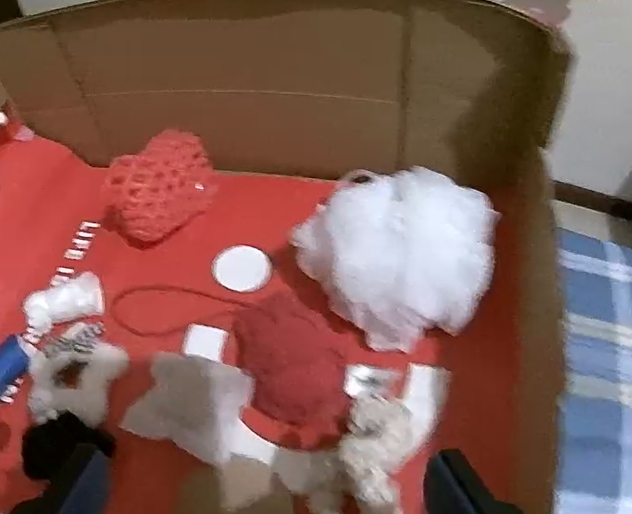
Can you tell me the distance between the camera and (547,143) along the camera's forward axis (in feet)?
0.716

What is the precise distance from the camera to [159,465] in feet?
0.675

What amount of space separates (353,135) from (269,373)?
0.492 ft

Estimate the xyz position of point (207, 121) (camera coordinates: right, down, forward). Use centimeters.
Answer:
(-6.7, -8.8, 29.4)

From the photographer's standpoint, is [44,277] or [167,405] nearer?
[167,405]

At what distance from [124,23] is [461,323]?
0.244m

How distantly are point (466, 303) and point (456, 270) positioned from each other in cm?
1.7

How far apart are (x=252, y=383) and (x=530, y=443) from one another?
0.131 m

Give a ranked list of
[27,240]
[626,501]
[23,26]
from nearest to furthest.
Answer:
[626,501] < [23,26] < [27,240]

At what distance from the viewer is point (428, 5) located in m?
0.207

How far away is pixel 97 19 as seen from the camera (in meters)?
0.239

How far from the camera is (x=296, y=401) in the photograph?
20.1 centimetres

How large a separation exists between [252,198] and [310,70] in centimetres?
9.6

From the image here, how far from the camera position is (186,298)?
26.5 centimetres

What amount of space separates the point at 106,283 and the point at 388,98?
0.650 ft

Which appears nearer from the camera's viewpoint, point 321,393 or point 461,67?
point 321,393

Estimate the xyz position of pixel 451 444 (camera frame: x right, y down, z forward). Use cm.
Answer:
(6.6, 8.6, 20.9)

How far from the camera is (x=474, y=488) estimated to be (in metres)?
0.089

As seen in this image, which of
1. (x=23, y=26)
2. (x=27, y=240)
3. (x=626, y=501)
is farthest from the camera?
(x=27, y=240)

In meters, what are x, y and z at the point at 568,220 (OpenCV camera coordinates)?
(0.742, -0.127, 1.279)

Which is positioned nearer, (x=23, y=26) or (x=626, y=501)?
(x=626, y=501)

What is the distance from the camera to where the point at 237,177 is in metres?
0.322

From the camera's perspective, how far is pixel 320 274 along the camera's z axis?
0.236 metres
